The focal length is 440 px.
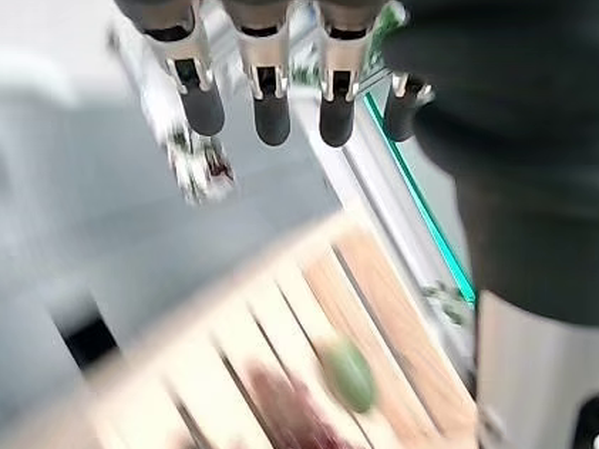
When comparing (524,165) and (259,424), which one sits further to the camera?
(259,424)

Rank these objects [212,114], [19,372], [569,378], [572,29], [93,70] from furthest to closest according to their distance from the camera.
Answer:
[93,70]
[19,372]
[212,114]
[569,378]
[572,29]

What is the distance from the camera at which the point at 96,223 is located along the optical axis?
374 millimetres

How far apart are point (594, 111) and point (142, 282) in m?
0.370

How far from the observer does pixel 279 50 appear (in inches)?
6.26

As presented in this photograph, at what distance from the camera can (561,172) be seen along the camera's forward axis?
53mm

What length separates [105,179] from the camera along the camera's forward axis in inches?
15.73

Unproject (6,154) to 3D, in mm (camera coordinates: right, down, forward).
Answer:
(-212, -50, 349)

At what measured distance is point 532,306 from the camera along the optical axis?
0.219 feet

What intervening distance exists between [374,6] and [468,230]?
5.7 centimetres

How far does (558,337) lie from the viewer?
6.7 cm

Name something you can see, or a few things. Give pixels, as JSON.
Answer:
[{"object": "green fruit", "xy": [354, 377]}]

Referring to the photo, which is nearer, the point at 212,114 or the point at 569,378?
the point at 569,378

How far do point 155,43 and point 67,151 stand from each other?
0.296 meters

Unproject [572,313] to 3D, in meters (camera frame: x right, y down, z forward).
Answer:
(0.041, 0.013, 0.064)

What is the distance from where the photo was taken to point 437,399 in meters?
0.460

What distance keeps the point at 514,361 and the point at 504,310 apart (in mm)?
10

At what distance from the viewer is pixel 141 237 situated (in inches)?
15.61
